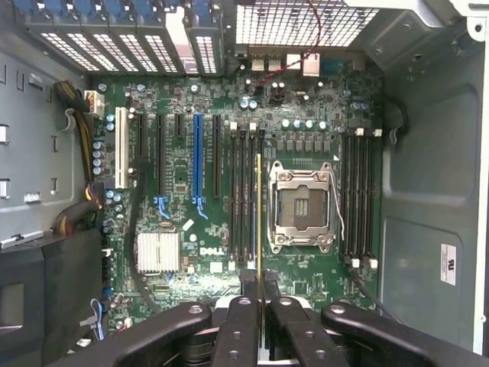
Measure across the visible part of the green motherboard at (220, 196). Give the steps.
True size ~ 30.6 cm
Opposite edges: (105, 203), (380, 188)
Apparent size = sqrt((380 - 105)**2 + (203 - 188)**2) = 275 px
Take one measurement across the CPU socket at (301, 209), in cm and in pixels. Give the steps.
True size ~ 8.4 cm
Opposite edges: (301, 170), (301, 245)
Apparent size = 245 - 170 = 75 px
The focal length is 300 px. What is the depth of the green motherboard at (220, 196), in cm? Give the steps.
Depth = focal length * true size / apparent size = 300 * 30.6 / 275 = 33.4 cm
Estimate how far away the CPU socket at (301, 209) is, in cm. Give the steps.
Depth = focal length * true size / apparent size = 300 * 8.4 / 75 = 33.6 cm
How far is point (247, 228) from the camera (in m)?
0.336
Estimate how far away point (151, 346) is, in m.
0.084
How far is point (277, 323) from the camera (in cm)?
10.0
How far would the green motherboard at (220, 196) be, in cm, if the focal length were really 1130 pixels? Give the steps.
Depth = focal length * true size / apparent size = 1130 * 30.6 / 275 = 125.7 cm
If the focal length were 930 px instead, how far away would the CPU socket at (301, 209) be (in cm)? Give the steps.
Depth = focal length * true size / apparent size = 930 * 8.4 / 75 = 104.2 cm
